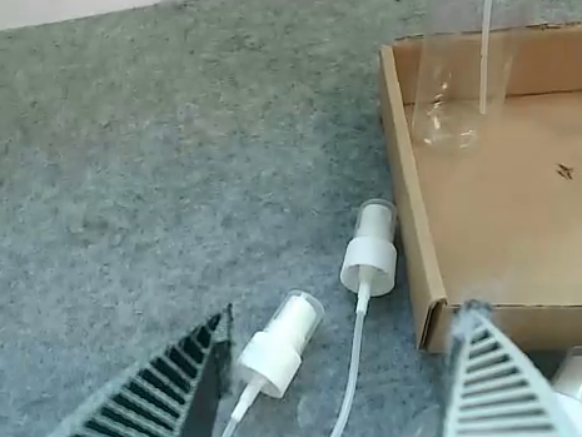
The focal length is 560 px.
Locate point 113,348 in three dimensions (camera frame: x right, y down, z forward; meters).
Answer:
(-0.078, 0.057, 0.242)

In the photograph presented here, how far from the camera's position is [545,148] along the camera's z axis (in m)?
0.29

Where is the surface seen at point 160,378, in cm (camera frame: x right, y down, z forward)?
(-2.5, 3.1, 10.7)

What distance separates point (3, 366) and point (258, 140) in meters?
0.17

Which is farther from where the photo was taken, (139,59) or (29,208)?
(139,59)

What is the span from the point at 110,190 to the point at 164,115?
0.200 feet

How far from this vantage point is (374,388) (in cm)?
22.5

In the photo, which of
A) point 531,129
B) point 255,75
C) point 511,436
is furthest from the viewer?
point 255,75

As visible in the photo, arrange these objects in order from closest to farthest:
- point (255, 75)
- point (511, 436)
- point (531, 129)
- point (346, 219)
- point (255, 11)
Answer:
point (511, 436) → point (346, 219) → point (531, 129) → point (255, 75) → point (255, 11)

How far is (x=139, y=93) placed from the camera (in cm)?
34.6

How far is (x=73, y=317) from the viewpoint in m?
0.25

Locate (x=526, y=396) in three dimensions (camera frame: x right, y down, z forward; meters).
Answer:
(0.039, 0.030, 0.097)

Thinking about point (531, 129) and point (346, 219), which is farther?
point (531, 129)

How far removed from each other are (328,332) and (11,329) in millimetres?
145

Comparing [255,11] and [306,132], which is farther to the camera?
[255,11]

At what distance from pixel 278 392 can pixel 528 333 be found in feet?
0.32

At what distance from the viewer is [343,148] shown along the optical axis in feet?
1.00

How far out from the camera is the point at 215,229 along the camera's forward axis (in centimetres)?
27.9

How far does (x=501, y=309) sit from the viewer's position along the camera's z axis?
204 millimetres

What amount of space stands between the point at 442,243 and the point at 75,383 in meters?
0.17

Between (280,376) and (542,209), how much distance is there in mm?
147

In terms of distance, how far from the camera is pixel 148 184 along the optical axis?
0.986 ft

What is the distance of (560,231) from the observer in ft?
0.86
